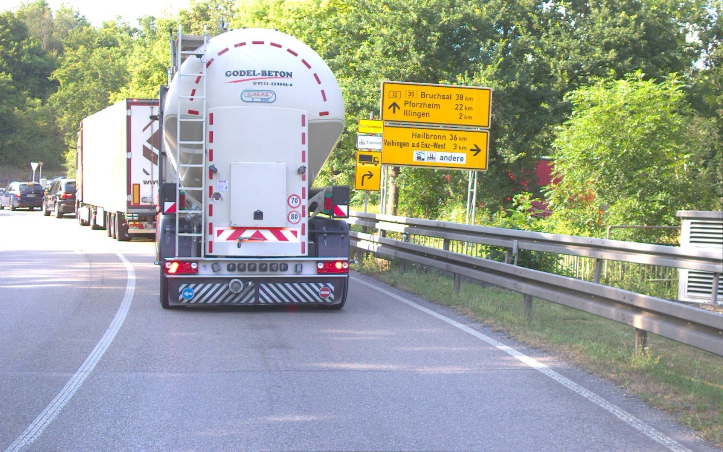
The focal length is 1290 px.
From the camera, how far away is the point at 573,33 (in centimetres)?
3811

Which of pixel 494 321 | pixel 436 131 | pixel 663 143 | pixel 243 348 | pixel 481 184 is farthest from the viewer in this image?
pixel 481 184

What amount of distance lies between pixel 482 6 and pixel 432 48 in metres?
2.47

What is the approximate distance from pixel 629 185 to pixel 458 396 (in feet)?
65.3

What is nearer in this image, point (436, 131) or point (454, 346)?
point (454, 346)

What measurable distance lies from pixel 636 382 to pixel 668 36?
3005cm

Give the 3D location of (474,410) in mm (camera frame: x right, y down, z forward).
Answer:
(855, 1392, 9592)

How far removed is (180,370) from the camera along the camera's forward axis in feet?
38.0

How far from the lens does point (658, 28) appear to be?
127 ft

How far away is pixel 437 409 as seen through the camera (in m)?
9.58

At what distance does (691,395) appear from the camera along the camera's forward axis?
9.87 metres

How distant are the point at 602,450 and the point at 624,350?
17.8 ft

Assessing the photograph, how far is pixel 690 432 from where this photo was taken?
8.73 metres

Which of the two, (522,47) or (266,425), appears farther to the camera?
(522,47)

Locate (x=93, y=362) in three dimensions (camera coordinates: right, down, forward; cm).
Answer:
(-244, 129, 1187)

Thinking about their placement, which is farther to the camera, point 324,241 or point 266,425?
point 324,241

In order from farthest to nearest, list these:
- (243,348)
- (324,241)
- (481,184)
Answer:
(481,184)
(324,241)
(243,348)

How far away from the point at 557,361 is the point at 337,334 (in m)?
3.15

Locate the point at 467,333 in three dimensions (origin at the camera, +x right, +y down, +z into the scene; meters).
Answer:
(1.25, 1.28, 14.82)

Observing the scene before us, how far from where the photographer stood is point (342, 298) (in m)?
16.9

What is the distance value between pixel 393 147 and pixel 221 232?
12.9 m

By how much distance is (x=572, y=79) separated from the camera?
37222 mm

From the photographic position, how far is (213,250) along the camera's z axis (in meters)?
16.7
